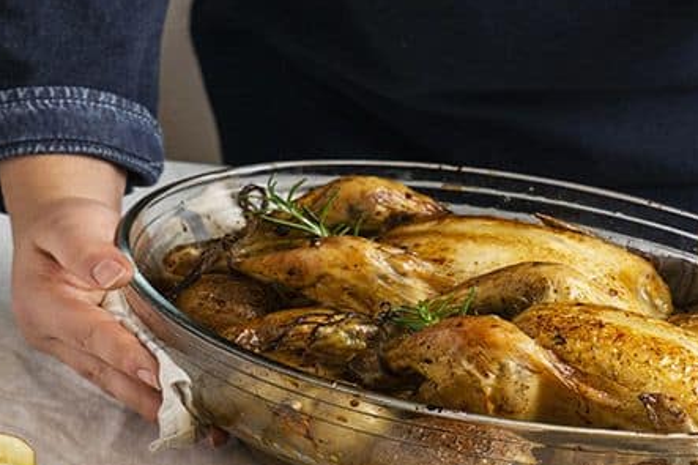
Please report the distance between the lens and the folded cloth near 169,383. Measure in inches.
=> 43.9 in.
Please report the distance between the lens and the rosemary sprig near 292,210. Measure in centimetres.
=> 120.8 cm.
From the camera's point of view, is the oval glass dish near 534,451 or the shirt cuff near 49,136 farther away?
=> The shirt cuff.
